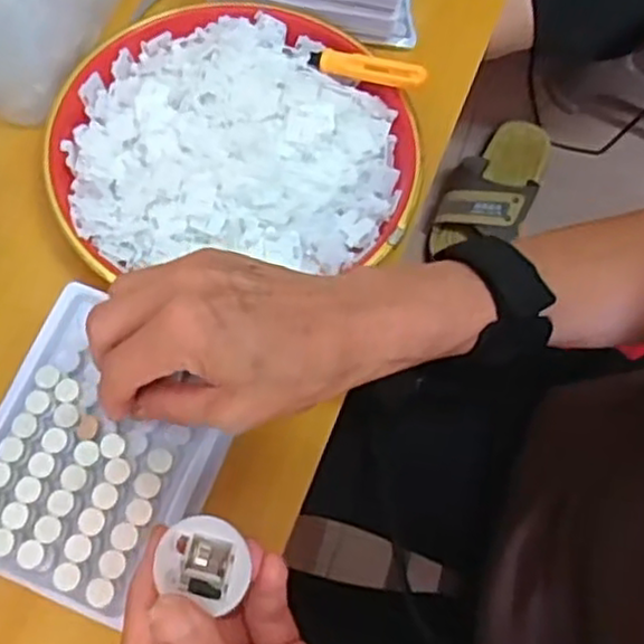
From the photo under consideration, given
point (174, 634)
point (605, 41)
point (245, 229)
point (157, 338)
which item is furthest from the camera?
point (605, 41)

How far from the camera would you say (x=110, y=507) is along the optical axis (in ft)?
1.077

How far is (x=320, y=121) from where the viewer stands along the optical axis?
44.7 centimetres

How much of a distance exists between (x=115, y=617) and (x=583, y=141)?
39.56 inches

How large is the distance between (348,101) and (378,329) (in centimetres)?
20.5

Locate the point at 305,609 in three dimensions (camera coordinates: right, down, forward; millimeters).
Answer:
(-10, 159, 442)

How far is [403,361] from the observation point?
12.42 inches

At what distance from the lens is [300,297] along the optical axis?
1.009 ft

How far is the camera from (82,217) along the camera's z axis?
1.372ft

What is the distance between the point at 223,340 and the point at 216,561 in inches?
3.09

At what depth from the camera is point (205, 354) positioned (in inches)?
11.38

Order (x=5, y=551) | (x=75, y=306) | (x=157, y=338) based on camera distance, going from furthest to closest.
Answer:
(x=75, y=306) → (x=5, y=551) → (x=157, y=338)

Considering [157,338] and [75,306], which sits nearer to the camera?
[157,338]

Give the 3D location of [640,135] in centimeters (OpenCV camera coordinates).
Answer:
(45.2, -26.7, 110.2)

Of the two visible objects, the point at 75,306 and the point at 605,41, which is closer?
the point at 75,306

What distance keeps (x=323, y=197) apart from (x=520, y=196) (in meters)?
0.600

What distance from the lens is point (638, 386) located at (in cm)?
44.7

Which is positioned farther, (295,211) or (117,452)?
(295,211)

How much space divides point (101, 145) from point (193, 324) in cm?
20.8

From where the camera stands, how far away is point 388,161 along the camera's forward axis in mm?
467

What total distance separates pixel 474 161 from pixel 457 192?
0.054 meters

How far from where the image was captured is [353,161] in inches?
17.70

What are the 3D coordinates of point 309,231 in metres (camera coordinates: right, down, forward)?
(-0.008, -0.052, 0.436)
